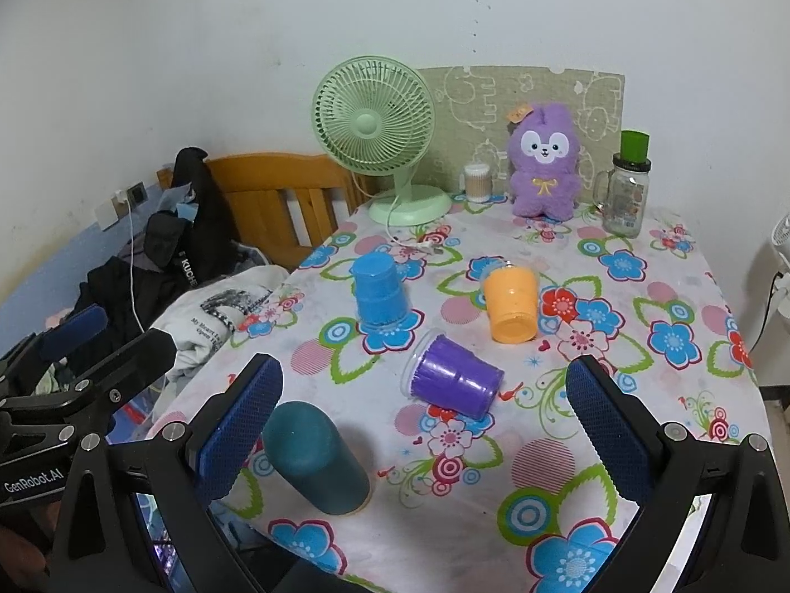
Should a claim that the purple plush toy takes up less space than the purple cup at (442, 372) be corrected?
1. yes
2. no
1
Suppose someone rolled the blue cup at (381, 297) directly at the purple plush toy. Would it head toward the left or right of the photo?
1. right
2. left
1
If you stood behind the lens, would the orange cup at (510, 287) be on your right compared to the blue cup at (381, 297)?
1. no
2. yes
2
If a gripper carried one of them right in front of its camera, which would leave more of the scene visible, the purple plush toy or the orange cup at (510, 287)?
1. the orange cup
2. the purple plush toy
1
In a depth map from this camera where larger values mean farther, would the purple cup at (442, 372) have a smaller value than the purple plush toy?
1. yes
2. no
1
